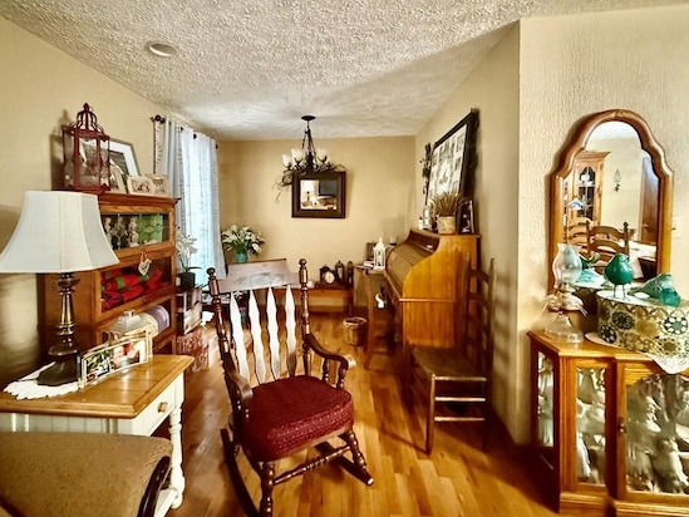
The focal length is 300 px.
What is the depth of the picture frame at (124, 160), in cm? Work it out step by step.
Endpoints: (116, 139), (124, 177)
Physical span ≈ 29.8 cm
Span in pixels = √((124 - 116)² + (177 - 139)²) = 39 px
Depth = focal length · physical span / span in pixels = 300 · 29.8 / 39 = 229.2 cm
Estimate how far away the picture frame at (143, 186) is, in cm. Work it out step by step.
Endpoints: (126, 184), (155, 185)
Physical span ≈ 20.7 cm
Span in pixels = √((155 - 126)² + (185 - 184)²) = 29 px
Depth = focal length · physical span / span in pixels = 300 · 20.7 / 29 = 214.1 cm
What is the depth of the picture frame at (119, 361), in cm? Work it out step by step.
Endpoints: (78, 372), (151, 340)
Physical span ≈ 35.5 cm
Span in pixels = √((151 - 78)² + (372 - 340)²) = 80 px
Depth = focal length · physical span / span in pixels = 300 · 35.5 / 80 = 133.1 cm
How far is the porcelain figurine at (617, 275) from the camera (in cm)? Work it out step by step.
Endpoints: (619, 253), (619, 297)
Physical span ≈ 21.7 cm
Span in pixels = 297 - 253 = 44 px
Depth = focal length · physical span / span in pixels = 300 · 21.7 / 44 = 148.0 cm
